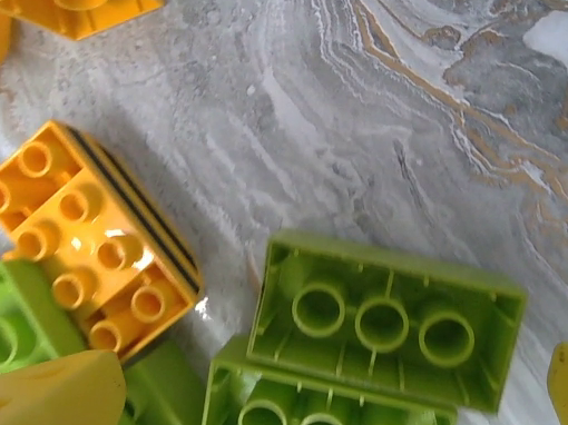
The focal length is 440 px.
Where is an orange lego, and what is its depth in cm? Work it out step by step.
Location: (74, 211)
Edge pixels: (16, 152), (169, 327)
Size in the image = √((169 - 16)² + (327 - 152)²) = 232 px
Physical size ≈ 6.2 cm
Distance = focal length × physical size / size in the image = 440 × 6.2 / 232 = 11.8 cm
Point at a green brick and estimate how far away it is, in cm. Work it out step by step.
Location: (360, 315)
Edge pixels: (264, 290), (513, 351)
Size in the image = √((513 - 264)² + (351 - 290)²) = 256 px
Physical size ≈ 6.2 cm
Distance = focal length × physical size / size in the image = 440 × 6.2 / 256 = 10.7 cm
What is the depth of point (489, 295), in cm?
10.6
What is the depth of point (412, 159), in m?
0.125
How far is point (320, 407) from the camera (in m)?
0.113
